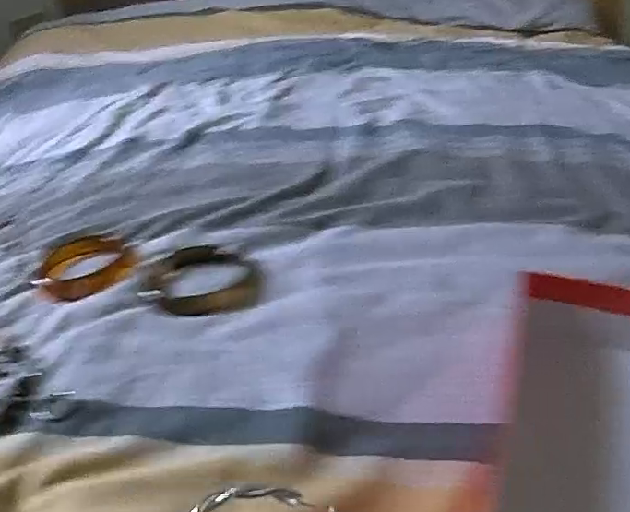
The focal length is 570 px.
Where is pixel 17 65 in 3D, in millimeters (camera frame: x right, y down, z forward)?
(-775, -564, 1340)

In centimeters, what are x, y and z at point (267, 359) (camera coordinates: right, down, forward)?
(-2.5, 5.5, 29.9)

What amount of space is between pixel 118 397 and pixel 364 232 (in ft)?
0.693

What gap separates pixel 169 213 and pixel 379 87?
17.94 inches

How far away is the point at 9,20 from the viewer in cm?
185.0

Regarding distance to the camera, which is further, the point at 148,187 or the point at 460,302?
the point at 148,187

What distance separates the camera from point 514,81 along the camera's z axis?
2.676 feet

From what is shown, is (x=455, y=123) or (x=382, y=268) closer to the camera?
(x=382, y=268)

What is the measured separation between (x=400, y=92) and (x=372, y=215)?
1.313 feet

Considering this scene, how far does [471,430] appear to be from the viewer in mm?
248

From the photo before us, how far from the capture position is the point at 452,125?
0.619 m

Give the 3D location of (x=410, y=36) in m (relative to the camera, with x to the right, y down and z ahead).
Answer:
(0.219, -0.505, 1.210)

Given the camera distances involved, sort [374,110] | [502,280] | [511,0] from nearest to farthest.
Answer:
1. [502,280]
2. [374,110]
3. [511,0]

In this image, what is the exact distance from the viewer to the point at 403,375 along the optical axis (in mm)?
281

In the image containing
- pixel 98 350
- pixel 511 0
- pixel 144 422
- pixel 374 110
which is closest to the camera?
pixel 144 422

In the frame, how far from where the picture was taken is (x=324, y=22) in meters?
1.327

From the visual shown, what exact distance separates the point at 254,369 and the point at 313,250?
0.403ft

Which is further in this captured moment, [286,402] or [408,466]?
[286,402]

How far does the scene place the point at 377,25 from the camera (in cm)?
132.6

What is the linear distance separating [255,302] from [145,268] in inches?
3.87

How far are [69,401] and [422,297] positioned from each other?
212mm

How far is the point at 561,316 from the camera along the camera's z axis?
0.925 feet

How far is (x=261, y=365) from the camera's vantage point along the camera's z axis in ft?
0.966
